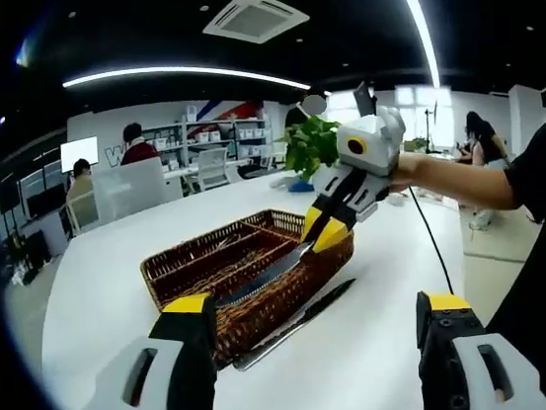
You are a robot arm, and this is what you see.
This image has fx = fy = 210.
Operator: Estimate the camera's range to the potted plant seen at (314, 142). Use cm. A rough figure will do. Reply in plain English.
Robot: The distance between the lens and the potted plant seen at (314, 142) is 75cm.
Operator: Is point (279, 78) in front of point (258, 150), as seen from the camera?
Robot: yep
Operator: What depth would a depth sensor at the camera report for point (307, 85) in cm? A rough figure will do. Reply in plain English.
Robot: Point (307, 85) sits 452cm from the camera.
